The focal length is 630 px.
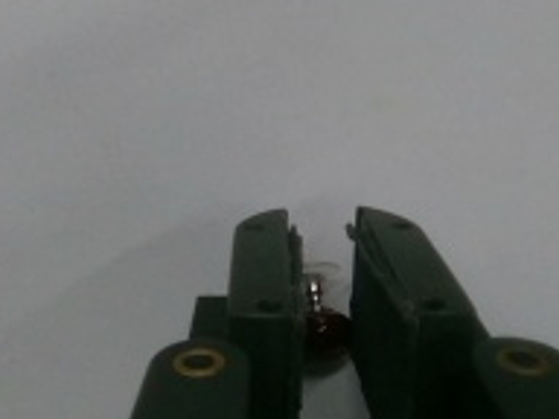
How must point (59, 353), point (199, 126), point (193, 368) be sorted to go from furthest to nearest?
point (199, 126), point (59, 353), point (193, 368)

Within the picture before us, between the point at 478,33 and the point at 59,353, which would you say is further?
the point at 478,33

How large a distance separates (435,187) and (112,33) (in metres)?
0.077

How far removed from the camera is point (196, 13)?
0.143 metres

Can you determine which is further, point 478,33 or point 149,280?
point 478,33

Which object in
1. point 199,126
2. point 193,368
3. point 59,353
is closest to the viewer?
point 193,368

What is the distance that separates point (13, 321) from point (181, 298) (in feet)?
0.100

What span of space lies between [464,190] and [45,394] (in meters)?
0.088

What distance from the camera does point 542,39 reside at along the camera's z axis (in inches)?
5.71

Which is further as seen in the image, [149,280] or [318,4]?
[318,4]

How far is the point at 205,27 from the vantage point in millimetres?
141

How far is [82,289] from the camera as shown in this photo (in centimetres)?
11.5

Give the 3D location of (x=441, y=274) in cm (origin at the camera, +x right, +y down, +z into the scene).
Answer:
(2.0, 0.8, 8.1)

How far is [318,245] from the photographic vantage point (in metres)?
0.112

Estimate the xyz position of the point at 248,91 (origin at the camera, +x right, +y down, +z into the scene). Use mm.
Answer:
(-7, -25, 135)

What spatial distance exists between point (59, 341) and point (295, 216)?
4.9 cm

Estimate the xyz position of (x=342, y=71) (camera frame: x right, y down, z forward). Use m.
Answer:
(0.013, -0.030, 0.138)

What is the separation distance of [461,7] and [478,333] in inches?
3.92

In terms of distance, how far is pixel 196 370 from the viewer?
0.224 feet

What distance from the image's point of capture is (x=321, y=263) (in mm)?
101

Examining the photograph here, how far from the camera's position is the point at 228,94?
13.4cm

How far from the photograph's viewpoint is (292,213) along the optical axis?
0.124 metres

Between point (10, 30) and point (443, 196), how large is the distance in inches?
3.94
